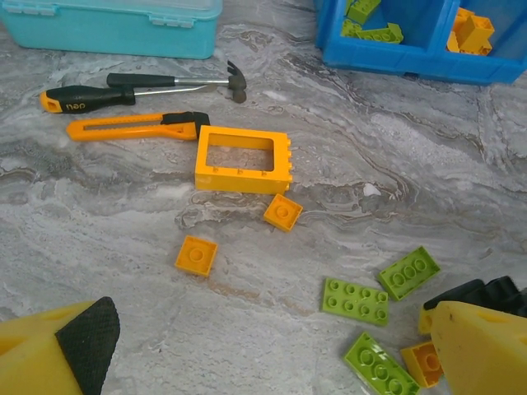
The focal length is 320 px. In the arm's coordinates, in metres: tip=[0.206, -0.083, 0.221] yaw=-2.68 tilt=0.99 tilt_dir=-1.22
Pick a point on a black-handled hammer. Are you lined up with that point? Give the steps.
Black-handled hammer: at (148, 81)
Spot straight below the gripper: (233, 364)
Error right in the image: about -0.123 m
Error up in the image: about 0.311 m
Image right, in the arm's axes = (cos(yaw), sin(yaw)) = (cos(-2.68), sin(-2.68)) = (-0.895, -0.445)
Image up, in the arm's axes = (-sin(yaw), cos(yaw)) = (0.445, -0.895)
Move = error right * image right + error up * image up = -0.123 * (-0.895, -0.445) + 0.311 * (0.445, -0.895) = (0.248, -0.224) m
Target = tip + move = (0.206, -0.083) + (0.248, -0.224) = (0.454, -0.307) m
Length of the move = sqrt(0.248^2 + (-0.224)^2) = 0.334 m
Lined up (within 0.02 m)? 0.334 >= 0.02, so no
